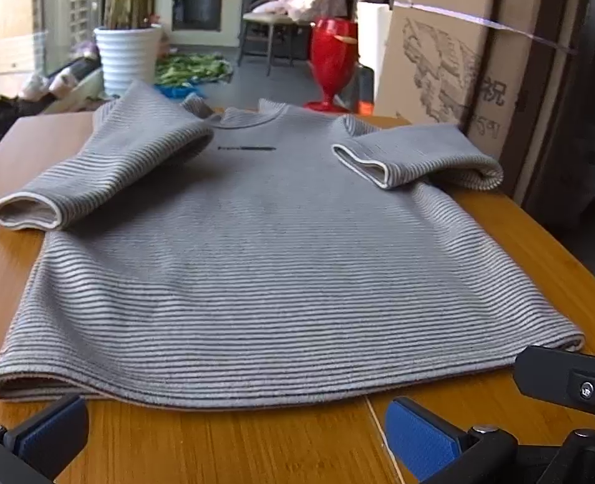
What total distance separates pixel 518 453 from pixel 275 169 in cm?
35.1

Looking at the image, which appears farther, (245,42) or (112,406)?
(245,42)

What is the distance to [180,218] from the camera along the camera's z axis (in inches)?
12.58

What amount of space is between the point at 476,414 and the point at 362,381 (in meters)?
0.065

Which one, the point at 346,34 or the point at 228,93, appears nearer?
the point at 346,34

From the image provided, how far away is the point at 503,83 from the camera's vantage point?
70.4 cm

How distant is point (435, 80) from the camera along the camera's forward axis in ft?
2.661

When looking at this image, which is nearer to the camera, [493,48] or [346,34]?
[493,48]

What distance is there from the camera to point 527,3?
62.1 cm

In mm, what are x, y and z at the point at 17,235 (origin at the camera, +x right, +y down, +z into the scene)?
(-195, -8, 286)

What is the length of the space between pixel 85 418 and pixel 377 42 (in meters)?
1.632

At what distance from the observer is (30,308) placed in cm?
20.8

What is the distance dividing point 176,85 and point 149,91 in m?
2.332

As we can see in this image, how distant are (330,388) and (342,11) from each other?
3.431 meters

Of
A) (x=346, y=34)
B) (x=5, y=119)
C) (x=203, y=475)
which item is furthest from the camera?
(x=346, y=34)

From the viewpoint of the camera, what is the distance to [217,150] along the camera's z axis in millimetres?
435

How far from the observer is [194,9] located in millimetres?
3635

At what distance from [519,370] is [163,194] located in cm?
27.9

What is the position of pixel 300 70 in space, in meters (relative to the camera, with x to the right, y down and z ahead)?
(0.047, -1.283, 3.335)

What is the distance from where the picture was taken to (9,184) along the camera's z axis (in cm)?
34.9

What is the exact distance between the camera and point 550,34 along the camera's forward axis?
2.210 ft

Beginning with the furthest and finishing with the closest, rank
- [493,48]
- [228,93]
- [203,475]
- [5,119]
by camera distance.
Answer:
[228,93] → [5,119] → [493,48] → [203,475]

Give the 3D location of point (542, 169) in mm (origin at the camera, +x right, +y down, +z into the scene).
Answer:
(513, -158, 868)
